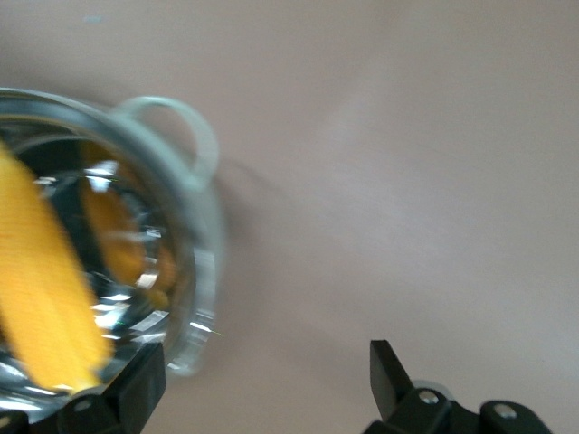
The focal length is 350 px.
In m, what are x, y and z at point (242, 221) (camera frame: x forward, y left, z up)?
(0.377, 0.053, -0.003)

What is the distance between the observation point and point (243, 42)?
345 mm

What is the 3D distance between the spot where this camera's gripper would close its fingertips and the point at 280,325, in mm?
249

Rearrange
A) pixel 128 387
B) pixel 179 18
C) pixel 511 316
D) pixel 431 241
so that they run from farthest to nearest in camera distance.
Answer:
pixel 511 316, pixel 431 241, pixel 179 18, pixel 128 387

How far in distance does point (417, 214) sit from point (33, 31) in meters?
0.425

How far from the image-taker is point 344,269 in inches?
15.82

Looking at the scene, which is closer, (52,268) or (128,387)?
(128,387)

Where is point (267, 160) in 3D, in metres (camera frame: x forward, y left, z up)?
(0.369, 0.025, 0.061)

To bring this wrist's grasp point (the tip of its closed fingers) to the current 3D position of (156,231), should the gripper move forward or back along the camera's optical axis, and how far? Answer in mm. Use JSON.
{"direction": "forward", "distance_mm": 110}

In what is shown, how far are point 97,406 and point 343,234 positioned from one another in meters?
0.316

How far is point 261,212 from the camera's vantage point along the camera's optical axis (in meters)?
0.378

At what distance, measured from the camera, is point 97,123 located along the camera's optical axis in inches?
9.24

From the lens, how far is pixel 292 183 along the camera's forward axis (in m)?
0.377

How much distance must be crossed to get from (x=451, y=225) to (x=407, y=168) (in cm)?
8.9

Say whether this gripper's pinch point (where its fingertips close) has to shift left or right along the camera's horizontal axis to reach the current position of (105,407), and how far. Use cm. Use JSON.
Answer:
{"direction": "left", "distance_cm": 4.4}

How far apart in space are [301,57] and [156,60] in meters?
0.142

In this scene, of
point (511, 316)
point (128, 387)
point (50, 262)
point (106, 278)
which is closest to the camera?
point (128, 387)

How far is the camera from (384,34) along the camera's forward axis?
361 mm

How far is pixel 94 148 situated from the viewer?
0.856 ft

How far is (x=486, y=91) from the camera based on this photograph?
38.6 centimetres

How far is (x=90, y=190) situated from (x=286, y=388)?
30.9cm

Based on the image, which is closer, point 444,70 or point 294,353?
point 444,70

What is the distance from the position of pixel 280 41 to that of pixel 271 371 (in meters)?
0.365

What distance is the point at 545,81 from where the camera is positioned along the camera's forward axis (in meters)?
0.392

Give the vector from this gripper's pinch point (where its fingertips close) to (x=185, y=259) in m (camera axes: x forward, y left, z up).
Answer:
(0.103, 0.070, 0.029)

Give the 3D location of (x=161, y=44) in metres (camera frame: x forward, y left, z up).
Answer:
(0.336, 0.126, 0.168)

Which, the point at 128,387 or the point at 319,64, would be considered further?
the point at 319,64
